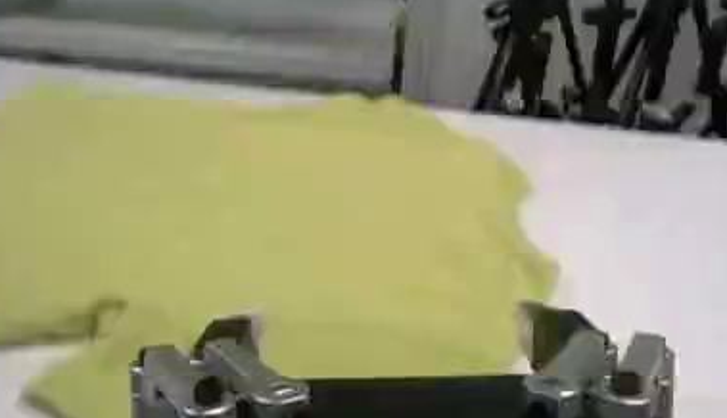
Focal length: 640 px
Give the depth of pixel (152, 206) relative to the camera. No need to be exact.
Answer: 39 cm.
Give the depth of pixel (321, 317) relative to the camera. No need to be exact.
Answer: 30 cm.
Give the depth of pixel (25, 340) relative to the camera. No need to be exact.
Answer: 28 cm.
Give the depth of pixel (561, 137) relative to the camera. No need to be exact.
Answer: 53 cm.
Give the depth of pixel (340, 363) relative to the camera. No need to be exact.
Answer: 28 cm.
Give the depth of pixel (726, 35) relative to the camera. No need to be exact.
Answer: 126 cm.
